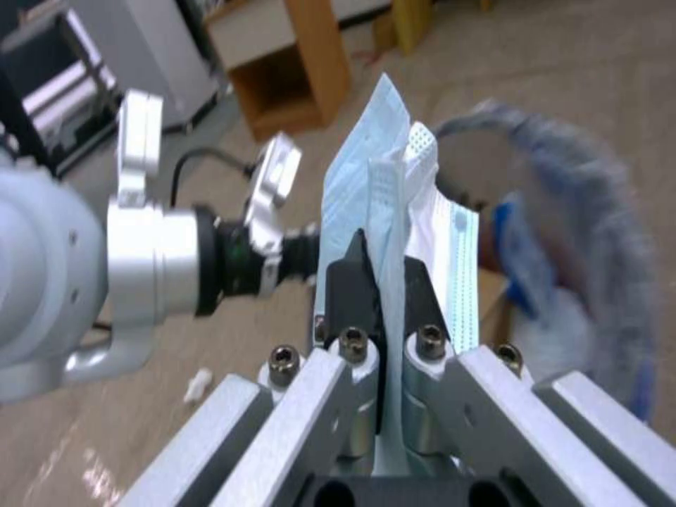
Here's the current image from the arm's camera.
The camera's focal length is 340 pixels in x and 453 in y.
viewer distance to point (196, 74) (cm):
215.8
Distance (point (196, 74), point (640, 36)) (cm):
213.3
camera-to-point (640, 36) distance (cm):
93.0
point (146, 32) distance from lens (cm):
192.9
